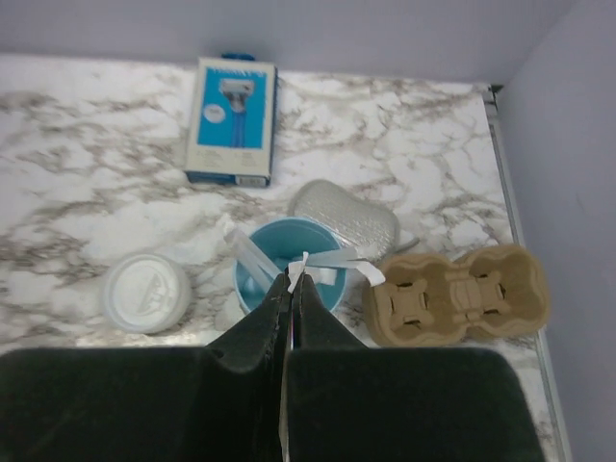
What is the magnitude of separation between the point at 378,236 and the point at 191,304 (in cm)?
26.2

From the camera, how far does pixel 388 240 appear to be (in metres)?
0.52

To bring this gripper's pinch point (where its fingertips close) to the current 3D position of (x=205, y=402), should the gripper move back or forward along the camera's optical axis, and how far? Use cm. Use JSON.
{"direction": "back", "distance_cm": 11.0}

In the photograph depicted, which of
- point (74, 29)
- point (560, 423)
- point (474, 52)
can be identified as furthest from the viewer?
point (474, 52)

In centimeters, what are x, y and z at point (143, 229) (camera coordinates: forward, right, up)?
(49.9, -22.1, 0.5)

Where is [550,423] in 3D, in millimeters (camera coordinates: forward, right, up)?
(481, 309, -246)

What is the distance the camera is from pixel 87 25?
0.52m

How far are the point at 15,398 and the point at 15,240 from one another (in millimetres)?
564

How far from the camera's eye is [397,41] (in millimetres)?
568

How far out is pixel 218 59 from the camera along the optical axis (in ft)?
1.84

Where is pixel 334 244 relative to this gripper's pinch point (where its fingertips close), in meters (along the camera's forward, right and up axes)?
(0.221, 0.029, 0.008)

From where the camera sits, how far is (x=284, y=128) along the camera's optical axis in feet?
1.89

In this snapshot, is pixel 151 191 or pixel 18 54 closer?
pixel 151 191

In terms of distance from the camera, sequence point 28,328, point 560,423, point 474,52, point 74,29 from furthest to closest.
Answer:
point 474,52 > point 74,29 > point 560,423 > point 28,328

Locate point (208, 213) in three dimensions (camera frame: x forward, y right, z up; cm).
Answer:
(51.7, -14.0, 2.7)

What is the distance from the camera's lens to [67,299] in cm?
45.9

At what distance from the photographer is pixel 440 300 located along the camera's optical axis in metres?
0.45

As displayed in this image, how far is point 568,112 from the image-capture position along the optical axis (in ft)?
1.71

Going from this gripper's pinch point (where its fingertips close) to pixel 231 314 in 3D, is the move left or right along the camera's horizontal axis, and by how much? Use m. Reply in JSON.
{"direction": "left", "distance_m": 0.094}

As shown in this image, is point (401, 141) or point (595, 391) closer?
point (595, 391)

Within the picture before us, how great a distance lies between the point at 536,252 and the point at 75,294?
651mm

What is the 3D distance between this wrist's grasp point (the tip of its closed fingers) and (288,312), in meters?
0.04

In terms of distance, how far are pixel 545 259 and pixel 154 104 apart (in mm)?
629

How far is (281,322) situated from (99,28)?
605mm

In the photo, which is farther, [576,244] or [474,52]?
[474,52]

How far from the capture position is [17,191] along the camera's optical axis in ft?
1.62

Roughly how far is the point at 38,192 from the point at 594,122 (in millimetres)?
733
